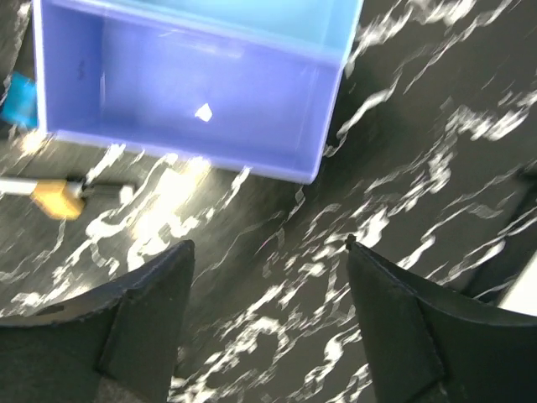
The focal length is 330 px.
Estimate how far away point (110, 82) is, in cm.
25.0
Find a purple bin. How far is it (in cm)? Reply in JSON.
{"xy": [189, 93], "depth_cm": 25.5}
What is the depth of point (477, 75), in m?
0.271
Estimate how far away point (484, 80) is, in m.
0.273
